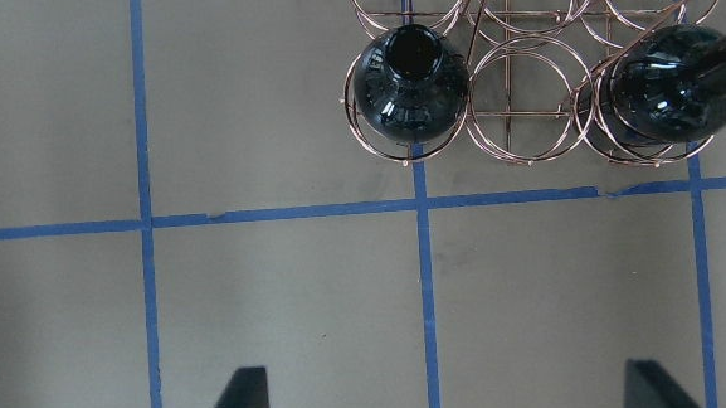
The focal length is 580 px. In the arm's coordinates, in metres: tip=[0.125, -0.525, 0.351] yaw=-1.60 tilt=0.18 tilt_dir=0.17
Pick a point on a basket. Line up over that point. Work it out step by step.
Basket: at (535, 10)
Going straight down, the gripper lands at: (429, 260)
Gap right in the image ≈ 0.096 m
Gap up in the image ≈ 0.215 m
Image right, in the arm's axes = (cos(yaw), sin(yaw)) = (cos(-1.60), sin(-1.60)) = (-0.029, -1.000)
Image up, in the arm's axes = (-sin(yaw), cos(yaw)) = (1.000, -0.029)
Move = gap right * image right + gap up * image up = 0.096 * (-0.029, -1.000) + 0.215 * (1.000, -0.029) = (0.212, -0.102) m
Target = tip + move = (0.125, -0.525) + (0.212, -0.102) = (0.337, -0.627) m
Length of the move = sqrt(0.212^2 + (-0.102)^2) = 0.235 m
Lined up to begin with (within 0.02 m)? 0.235 >= 0.02, so no
